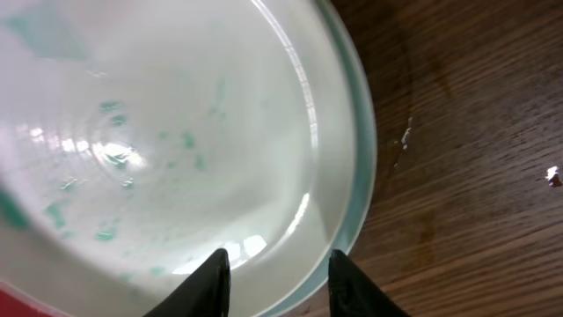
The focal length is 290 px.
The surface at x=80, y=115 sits 122 mm from the camera.
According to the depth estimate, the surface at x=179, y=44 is 112 mm from the camera.
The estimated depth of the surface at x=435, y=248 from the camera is 137 mm.
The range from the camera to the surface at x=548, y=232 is 125 mm.
